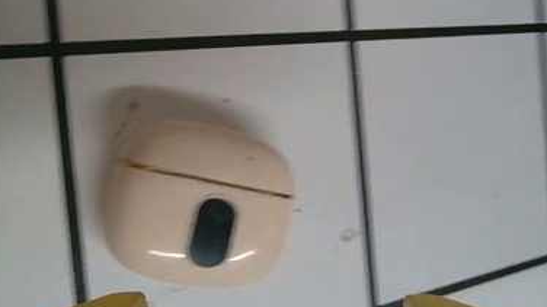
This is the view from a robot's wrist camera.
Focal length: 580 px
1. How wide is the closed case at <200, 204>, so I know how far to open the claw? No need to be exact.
Roughly 5 centimetres
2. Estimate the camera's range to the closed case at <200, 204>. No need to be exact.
Roughly 15 centimetres
